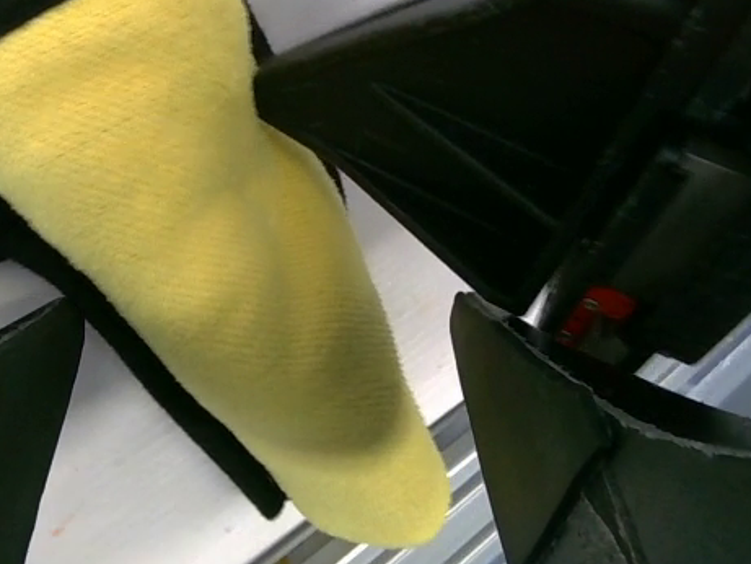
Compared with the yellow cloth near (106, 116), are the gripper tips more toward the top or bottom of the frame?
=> Bottom.
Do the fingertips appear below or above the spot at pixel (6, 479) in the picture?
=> Above.
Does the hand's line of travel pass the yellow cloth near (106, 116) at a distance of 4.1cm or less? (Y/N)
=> N
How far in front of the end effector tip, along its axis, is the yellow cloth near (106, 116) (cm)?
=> Approximately 0.8cm.
